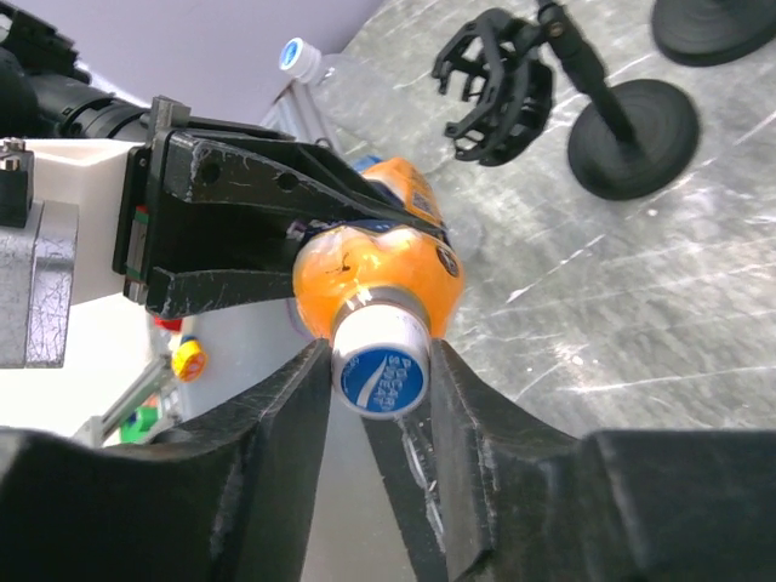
The approach depth from the fingertips to the little orange plastic bottle is about 2.1 cm.
The arm's lateral step to align the jaws with the blue label located at <381, 381> is 0.1 cm right.
The side-to-side move that centers the gripper on the cap located at <381, 344> is 0.1 cm right.
